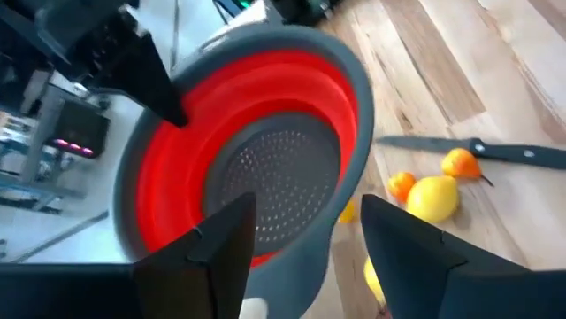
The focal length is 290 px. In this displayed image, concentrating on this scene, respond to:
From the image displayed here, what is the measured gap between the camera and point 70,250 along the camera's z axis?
282.8cm

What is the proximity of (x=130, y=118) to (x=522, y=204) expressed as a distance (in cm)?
342.8

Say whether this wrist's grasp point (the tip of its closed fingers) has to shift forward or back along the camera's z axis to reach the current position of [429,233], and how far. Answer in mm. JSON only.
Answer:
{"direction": "back", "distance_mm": 36}

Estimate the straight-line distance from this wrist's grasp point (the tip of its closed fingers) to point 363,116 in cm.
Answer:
6.7

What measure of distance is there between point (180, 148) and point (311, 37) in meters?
0.15

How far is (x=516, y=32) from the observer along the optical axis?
12.66 inches

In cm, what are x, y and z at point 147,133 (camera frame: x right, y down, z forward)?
(-11.8, -2.4, 24.4)

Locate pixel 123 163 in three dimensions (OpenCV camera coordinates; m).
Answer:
(-0.129, 0.001, 0.228)

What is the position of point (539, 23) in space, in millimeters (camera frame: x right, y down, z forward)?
(279, -152, 311)

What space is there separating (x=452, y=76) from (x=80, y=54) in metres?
0.38

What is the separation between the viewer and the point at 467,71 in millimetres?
339

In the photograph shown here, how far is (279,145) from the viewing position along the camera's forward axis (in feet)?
0.81

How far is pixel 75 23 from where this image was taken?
0.515 ft

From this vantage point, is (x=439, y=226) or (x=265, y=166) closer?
(x=265, y=166)

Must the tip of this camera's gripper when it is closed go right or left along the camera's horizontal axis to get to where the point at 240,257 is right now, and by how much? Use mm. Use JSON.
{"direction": "left", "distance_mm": 23}

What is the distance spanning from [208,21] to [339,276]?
2.84 metres

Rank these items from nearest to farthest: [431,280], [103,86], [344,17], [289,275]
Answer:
[431,280] → [289,275] → [103,86] → [344,17]

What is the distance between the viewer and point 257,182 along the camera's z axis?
24.0 cm

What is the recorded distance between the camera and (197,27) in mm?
2770

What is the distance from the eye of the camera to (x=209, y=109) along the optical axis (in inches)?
10.30

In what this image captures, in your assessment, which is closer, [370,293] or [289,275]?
[289,275]

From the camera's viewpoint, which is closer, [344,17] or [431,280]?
[431,280]

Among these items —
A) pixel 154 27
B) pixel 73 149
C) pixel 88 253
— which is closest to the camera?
pixel 88 253

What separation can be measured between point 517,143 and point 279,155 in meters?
0.24

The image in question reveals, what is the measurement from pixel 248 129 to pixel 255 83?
0.04 metres

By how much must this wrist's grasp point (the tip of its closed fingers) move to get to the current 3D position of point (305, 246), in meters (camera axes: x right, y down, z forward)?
(0.000, 0.021, 0.026)

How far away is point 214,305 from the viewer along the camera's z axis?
0.06 metres
